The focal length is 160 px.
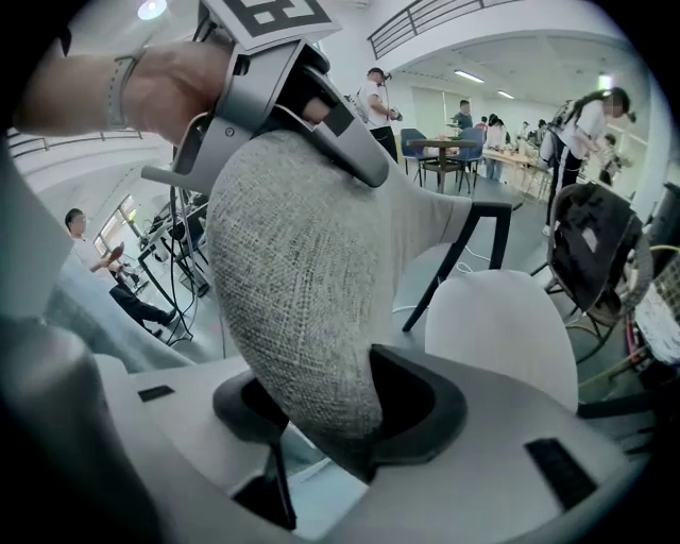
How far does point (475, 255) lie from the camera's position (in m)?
0.94

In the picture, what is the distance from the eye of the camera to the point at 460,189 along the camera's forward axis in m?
1.75

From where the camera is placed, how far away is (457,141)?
1.17 meters

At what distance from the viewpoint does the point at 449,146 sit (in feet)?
3.96

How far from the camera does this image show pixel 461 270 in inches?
35.15

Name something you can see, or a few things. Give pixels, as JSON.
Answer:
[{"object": "backrest", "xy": [298, 266]}]

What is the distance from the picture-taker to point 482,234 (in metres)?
1.06
